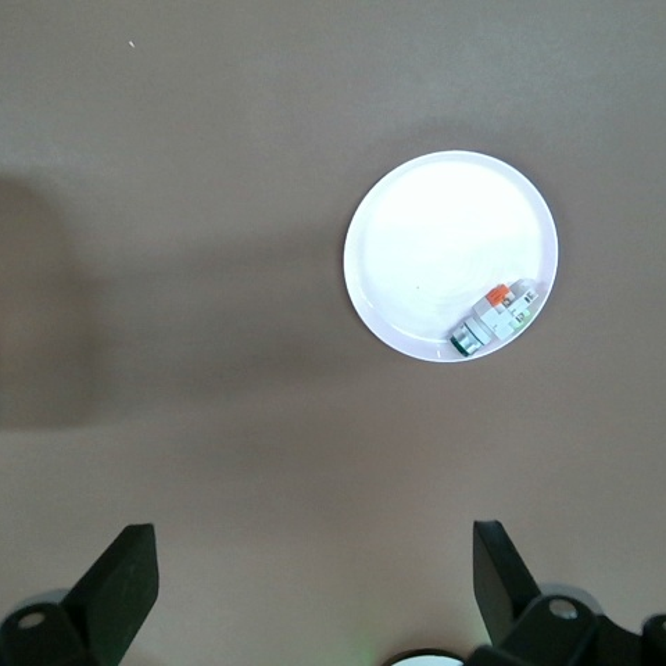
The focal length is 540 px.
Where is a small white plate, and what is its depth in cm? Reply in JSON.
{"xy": [453, 225], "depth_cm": 46.7}
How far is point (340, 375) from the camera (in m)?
0.52
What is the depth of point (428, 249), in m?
0.47
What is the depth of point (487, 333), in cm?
47.3
